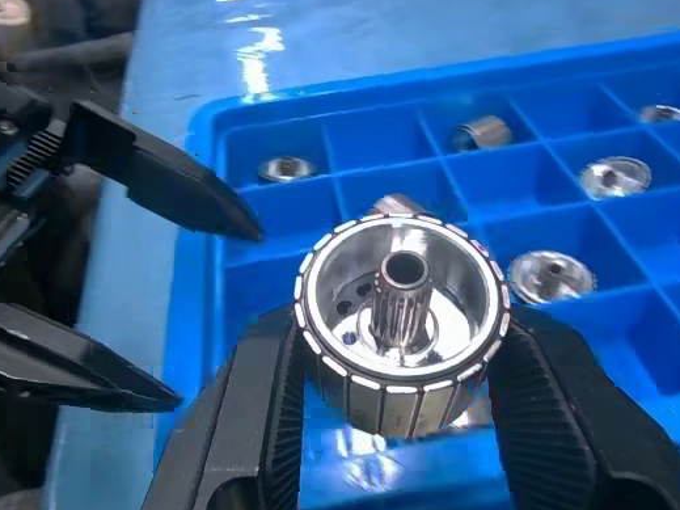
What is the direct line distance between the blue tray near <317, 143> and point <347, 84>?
0.035 meters
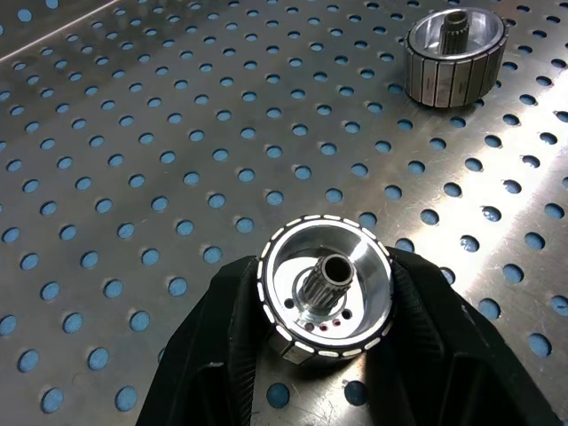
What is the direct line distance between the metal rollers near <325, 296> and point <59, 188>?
0.110 meters
